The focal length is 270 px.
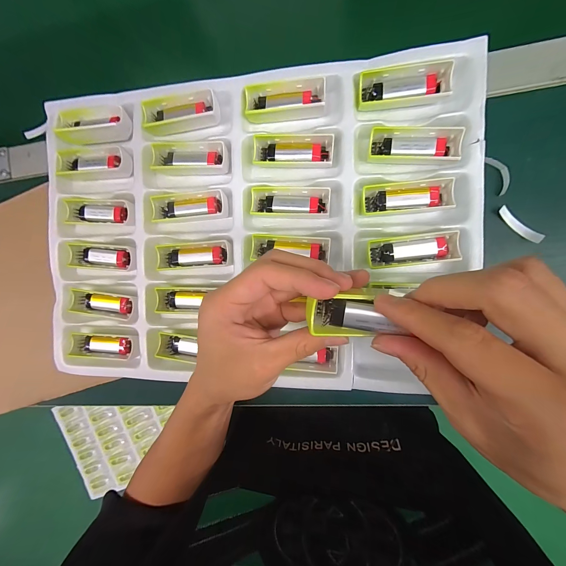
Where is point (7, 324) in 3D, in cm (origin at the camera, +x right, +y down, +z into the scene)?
(-47.2, 7.2, 45.5)

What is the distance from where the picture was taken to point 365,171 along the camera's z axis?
10.59 inches

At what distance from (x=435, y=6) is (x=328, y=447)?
3.596 ft

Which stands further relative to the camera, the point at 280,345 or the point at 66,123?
the point at 66,123

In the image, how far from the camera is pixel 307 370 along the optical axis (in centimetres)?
27.0

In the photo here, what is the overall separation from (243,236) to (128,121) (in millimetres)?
187

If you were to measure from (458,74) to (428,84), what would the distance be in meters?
0.03

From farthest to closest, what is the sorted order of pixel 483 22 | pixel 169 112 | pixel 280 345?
1. pixel 483 22
2. pixel 169 112
3. pixel 280 345

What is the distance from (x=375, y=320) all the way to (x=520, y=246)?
8.07 inches

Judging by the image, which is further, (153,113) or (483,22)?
(483,22)

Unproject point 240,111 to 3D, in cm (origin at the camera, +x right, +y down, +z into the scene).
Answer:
(-4.4, -17.6, 27.2)

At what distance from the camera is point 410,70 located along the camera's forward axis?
0.790ft

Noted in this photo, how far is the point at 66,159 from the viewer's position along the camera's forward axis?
0.30m

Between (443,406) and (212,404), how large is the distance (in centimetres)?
15.2

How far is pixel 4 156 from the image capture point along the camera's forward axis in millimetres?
346

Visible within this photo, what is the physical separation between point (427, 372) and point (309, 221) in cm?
18.8

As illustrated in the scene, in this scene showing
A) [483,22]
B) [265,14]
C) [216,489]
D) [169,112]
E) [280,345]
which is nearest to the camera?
[280,345]

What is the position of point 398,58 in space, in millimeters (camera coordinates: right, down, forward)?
(108, -209, 247)

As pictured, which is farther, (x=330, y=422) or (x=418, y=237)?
(x=330, y=422)

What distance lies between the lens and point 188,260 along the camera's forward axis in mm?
289

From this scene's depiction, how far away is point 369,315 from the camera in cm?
15.4

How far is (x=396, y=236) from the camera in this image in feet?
0.84

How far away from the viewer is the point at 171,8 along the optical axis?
70.1 cm
